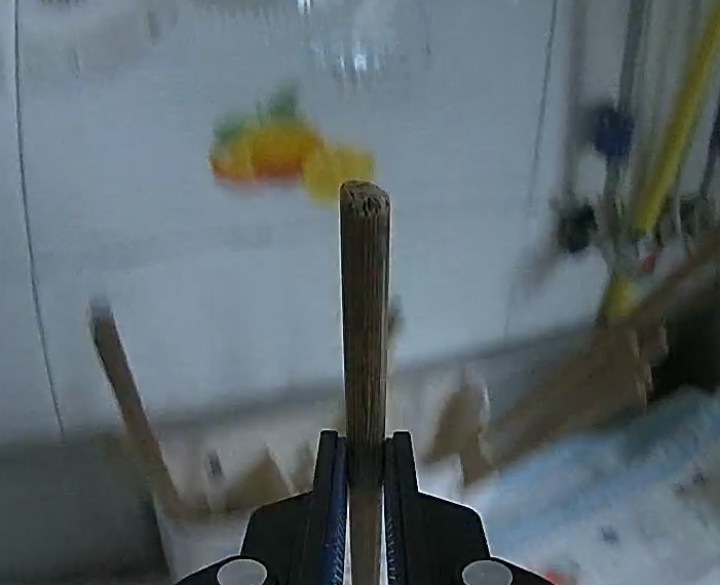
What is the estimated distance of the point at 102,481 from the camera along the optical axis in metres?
0.34

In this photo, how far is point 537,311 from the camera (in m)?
0.49

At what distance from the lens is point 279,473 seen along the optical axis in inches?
12.56

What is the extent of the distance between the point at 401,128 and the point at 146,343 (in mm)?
193

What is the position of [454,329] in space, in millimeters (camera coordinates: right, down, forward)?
(68, 27, 456)

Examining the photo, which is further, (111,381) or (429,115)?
(429,115)

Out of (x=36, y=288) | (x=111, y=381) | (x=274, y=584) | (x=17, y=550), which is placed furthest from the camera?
(x=17, y=550)

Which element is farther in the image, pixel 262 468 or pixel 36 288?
pixel 262 468

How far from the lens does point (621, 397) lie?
26.1 cm

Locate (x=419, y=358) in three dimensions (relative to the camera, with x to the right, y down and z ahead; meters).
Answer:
(0.042, 0.047, 0.449)

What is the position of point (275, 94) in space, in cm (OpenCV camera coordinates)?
(-4.5, -10.4, 32.2)

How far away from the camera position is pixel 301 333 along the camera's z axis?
39.2cm

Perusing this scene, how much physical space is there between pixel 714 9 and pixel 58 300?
0.47 m

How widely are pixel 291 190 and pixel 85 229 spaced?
0.377 feet

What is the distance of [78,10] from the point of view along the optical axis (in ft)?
0.84

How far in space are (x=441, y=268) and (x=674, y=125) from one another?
0.23 meters

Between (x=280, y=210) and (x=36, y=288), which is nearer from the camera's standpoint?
(x=36, y=288)

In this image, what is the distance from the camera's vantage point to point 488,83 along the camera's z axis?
383 millimetres

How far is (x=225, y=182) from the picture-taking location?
0.33m

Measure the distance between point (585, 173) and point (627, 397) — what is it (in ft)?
0.81

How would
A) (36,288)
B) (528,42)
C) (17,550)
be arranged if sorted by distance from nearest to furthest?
(36,288)
(17,550)
(528,42)

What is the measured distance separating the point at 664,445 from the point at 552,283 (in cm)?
19.5

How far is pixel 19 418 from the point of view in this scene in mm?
320
